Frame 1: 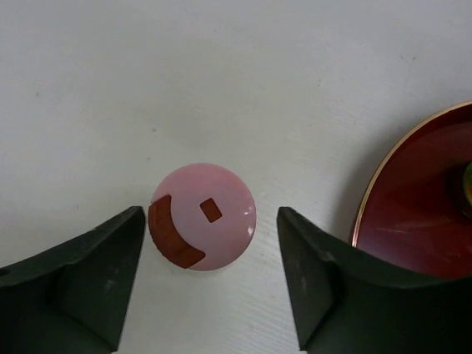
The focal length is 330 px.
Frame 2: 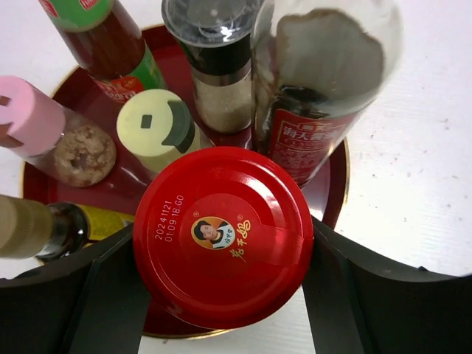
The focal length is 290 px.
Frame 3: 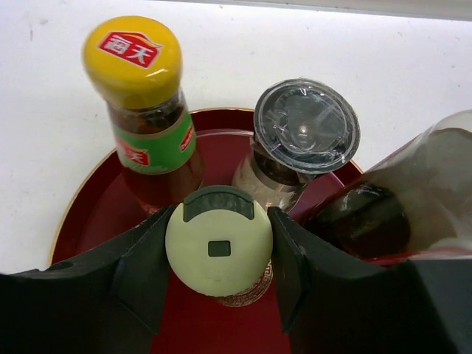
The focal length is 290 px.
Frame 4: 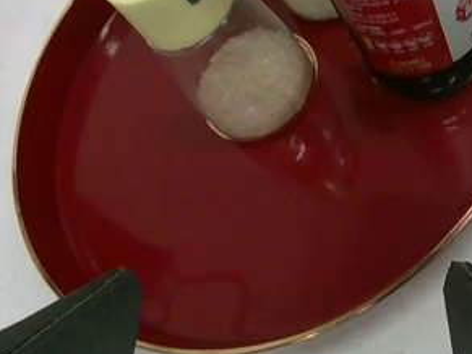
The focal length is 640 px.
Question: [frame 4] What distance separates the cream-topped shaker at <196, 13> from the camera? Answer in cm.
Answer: 26.6 centimetres.

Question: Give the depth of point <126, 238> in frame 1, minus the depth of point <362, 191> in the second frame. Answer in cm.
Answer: -15.4 centimetres.

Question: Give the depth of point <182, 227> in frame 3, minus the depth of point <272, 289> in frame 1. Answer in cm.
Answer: -12.5 centimetres.

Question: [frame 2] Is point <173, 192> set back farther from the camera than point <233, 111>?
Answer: No.

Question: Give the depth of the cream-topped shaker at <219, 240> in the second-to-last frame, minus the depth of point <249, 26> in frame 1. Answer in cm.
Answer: -17.7 centimetres.

